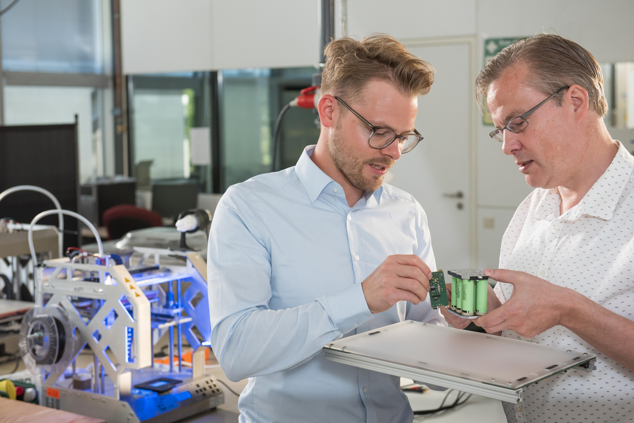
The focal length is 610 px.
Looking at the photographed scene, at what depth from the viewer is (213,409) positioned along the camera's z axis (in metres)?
1.68

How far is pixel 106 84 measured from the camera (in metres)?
5.69

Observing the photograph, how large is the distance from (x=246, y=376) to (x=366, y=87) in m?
0.64

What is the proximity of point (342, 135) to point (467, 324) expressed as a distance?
0.48 metres

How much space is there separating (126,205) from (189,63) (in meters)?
1.43

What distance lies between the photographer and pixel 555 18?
12.9 ft

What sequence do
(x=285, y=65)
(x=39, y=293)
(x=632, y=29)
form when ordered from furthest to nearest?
(x=285, y=65) > (x=632, y=29) > (x=39, y=293)

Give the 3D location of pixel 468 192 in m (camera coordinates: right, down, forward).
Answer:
(1.06, -0.13, 4.29)

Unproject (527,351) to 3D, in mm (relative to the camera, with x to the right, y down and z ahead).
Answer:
(352, 235, 1023)

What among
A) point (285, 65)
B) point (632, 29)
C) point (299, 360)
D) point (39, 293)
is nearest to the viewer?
point (299, 360)

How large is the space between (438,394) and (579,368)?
0.50 meters

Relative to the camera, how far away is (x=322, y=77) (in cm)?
144

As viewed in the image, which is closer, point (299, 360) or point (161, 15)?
point (299, 360)

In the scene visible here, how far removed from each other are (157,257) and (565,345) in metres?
1.09

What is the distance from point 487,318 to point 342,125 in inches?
20.7

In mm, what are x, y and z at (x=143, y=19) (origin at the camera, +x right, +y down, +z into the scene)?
(-1537, -1703, 5441)

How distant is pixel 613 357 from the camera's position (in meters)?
1.11

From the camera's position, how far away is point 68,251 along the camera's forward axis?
1958mm

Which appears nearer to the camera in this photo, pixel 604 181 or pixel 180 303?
pixel 604 181

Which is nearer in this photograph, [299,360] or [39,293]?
[299,360]

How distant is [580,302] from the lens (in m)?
1.06

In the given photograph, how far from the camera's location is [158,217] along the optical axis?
462cm

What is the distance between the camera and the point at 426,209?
4.44 metres
